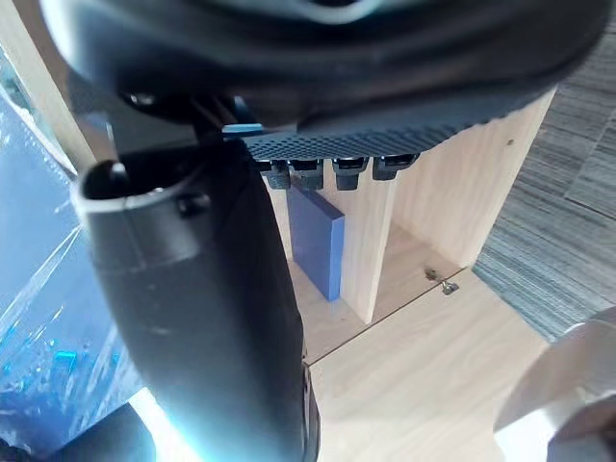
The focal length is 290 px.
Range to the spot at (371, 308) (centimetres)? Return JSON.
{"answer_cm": 71.3}

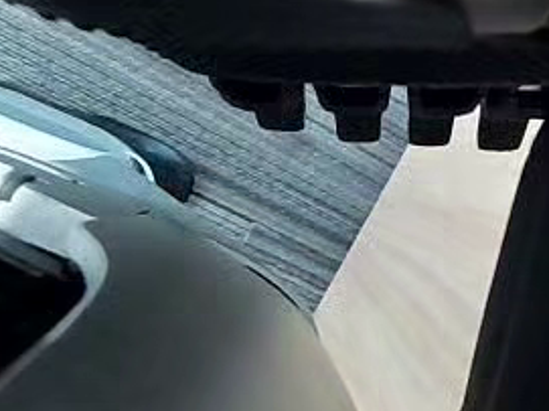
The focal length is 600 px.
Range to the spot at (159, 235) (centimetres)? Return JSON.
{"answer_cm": 13.2}

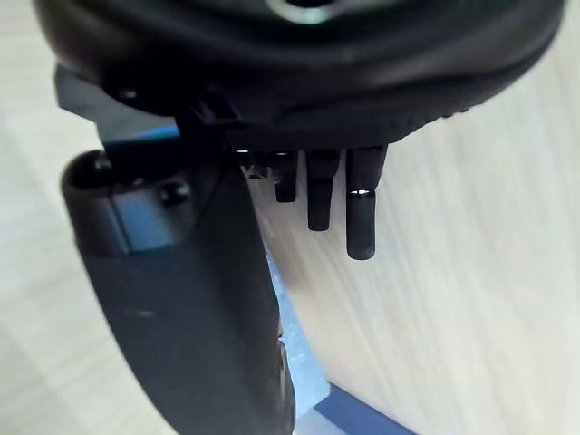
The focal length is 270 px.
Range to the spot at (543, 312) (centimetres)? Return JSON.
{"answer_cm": 11.4}

